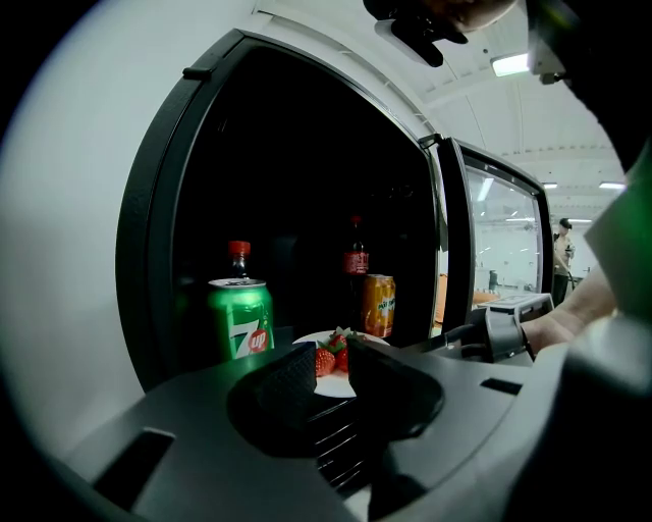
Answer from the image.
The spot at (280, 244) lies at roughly 13.8 inches from the camera.
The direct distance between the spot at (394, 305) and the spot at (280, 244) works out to 10.9 inches.
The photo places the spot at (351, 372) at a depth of 3.8 inches.
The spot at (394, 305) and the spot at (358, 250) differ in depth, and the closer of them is the spot at (394, 305).
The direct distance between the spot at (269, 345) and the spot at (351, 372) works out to 3.1 inches.
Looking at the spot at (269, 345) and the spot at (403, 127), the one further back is the spot at (403, 127).
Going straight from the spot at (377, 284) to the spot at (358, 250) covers 3.5 inches.
